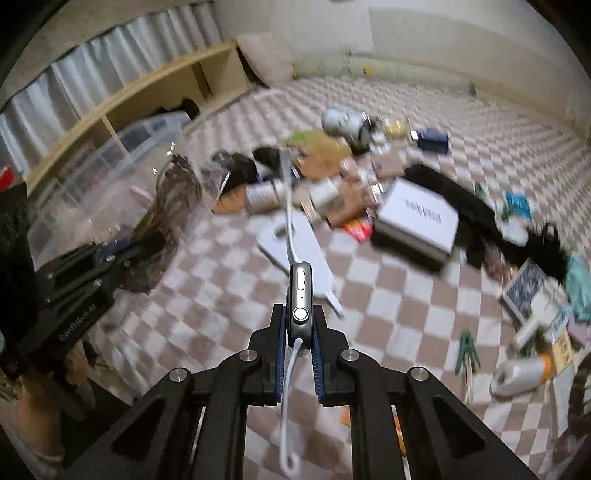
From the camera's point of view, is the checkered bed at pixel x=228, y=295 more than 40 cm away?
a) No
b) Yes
a

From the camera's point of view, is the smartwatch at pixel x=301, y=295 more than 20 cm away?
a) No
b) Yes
a

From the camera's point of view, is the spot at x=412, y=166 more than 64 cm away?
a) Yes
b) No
b

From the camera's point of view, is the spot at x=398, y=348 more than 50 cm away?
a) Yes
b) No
b

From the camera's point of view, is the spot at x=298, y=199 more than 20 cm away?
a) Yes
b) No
a

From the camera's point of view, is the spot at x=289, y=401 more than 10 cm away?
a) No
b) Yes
b

